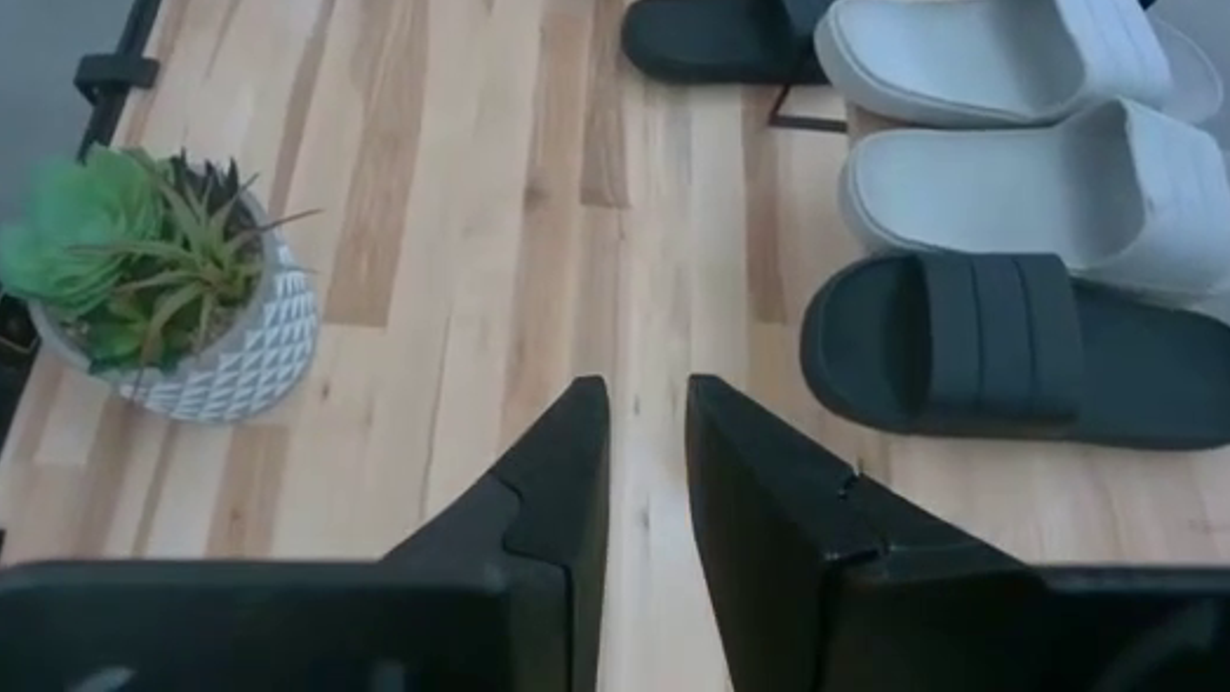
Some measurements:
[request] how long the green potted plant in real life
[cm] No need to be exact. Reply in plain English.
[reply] Based on the photo, the length of the green potted plant is estimated at 18cm.
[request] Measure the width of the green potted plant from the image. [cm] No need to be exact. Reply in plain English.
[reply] Width-wise, the green potted plant comes in at 12cm.
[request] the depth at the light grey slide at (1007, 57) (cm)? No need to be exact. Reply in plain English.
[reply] The light grey slide at (1007, 57) is at a depth of 46cm.
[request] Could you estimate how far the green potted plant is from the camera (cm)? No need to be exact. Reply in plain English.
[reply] The picture puts the green potted plant at a depth of 39cm.
